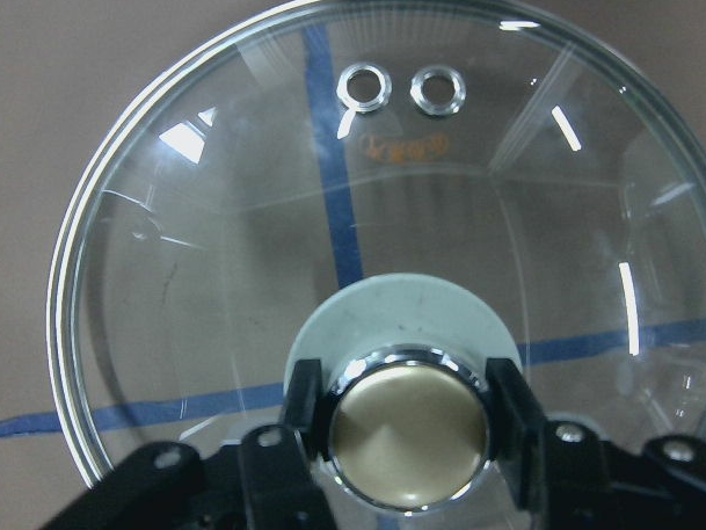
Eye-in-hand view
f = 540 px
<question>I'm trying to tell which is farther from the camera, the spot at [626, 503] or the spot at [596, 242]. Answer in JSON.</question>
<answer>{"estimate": "spot at [596, 242]"}</answer>
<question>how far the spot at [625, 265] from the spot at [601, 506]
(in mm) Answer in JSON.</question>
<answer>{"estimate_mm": 146}</answer>
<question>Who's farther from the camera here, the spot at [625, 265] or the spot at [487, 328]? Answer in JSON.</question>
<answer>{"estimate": "spot at [625, 265]"}</answer>
